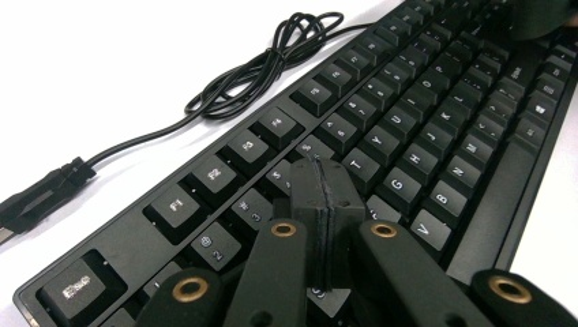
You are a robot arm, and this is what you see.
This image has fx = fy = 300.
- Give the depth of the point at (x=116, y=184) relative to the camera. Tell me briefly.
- 133mm or so.
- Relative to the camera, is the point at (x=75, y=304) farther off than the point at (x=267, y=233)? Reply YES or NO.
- YES.
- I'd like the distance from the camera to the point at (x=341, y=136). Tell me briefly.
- About 137mm from the camera.
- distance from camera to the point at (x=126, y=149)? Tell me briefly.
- Looks like 144mm.
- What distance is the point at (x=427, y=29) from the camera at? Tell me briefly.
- Looks like 199mm.
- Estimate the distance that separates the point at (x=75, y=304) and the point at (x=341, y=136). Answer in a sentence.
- That's roughly 115mm.
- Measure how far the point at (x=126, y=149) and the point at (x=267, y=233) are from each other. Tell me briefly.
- Around 110mm.
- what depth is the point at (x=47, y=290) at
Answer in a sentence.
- I'd say 90mm.
